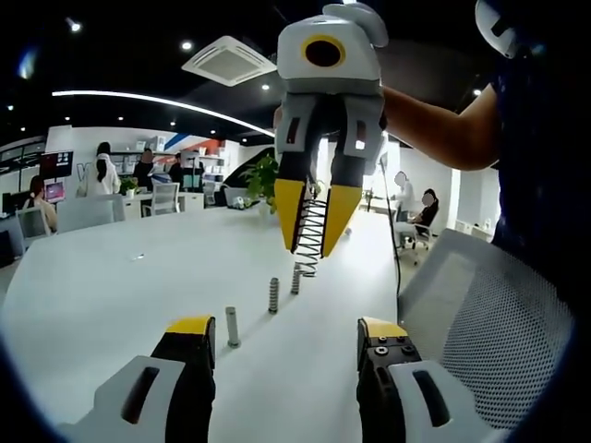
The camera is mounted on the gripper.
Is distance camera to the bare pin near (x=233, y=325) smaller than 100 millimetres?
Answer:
No
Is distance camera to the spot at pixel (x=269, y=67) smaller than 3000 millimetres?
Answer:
Yes
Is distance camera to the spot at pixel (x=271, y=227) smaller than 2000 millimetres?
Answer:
Yes
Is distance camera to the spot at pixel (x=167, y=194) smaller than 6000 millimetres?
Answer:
Yes
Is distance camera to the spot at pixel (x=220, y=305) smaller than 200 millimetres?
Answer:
No
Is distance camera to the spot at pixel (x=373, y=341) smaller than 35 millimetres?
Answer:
No
